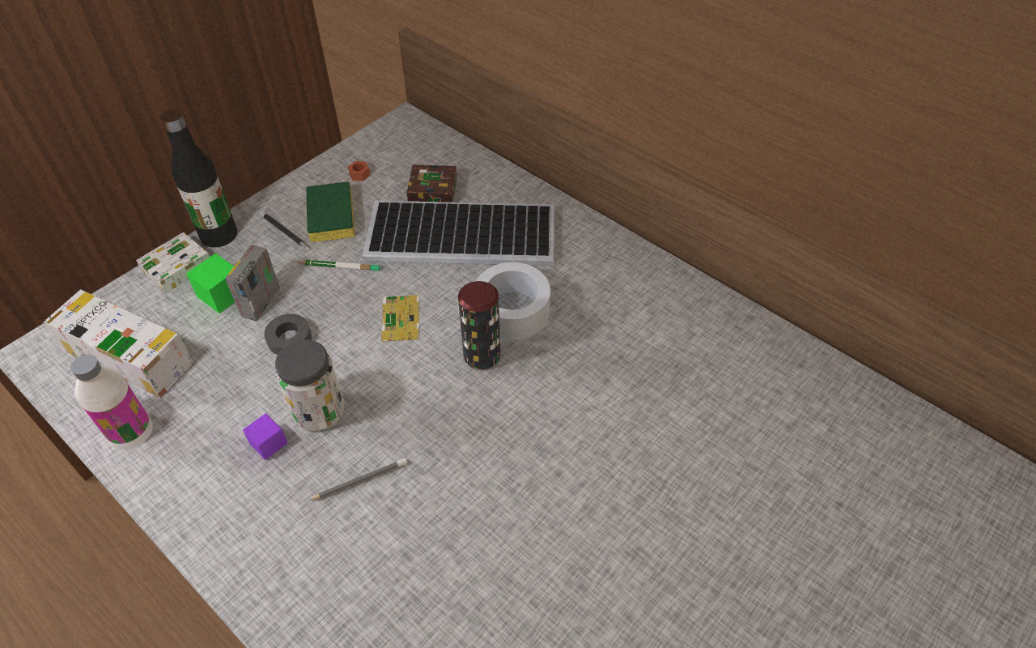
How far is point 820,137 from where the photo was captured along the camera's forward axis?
255.2cm

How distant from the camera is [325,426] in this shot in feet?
3.496

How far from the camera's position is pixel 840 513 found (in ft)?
3.265

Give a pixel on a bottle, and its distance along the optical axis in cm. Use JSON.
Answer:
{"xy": [198, 185], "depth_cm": 119.7}

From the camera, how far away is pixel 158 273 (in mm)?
1221

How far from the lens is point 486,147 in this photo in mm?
1472

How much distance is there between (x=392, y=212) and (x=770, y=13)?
228.2 cm

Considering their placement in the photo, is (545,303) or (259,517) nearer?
(259,517)

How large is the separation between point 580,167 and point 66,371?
32.63 inches

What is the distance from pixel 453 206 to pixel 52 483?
45.89 inches

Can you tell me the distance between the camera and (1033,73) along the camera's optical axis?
2772 mm

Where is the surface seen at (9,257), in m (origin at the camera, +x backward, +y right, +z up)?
(-1.382, -0.872, 0.114)

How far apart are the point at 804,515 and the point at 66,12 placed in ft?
4.255

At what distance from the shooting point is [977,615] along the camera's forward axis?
0.915 meters

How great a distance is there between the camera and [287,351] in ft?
3.319

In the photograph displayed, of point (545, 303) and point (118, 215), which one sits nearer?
point (545, 303)

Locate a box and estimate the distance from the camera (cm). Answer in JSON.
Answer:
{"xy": [432, 183], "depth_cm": 135.0}

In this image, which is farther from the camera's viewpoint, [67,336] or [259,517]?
[67,336]

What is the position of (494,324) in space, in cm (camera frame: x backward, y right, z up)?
(-107.1, -3.1, -0.1)
